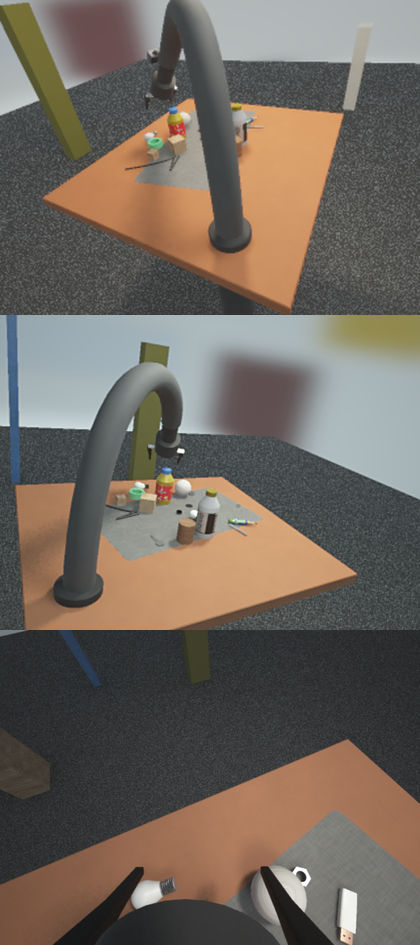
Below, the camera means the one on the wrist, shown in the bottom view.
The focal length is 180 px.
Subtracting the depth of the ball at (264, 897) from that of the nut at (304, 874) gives 4.5 centimeters.
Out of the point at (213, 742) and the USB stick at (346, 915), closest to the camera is the USB stick at (346, 915).
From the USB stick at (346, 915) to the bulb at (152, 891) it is 22.0 centimeters.
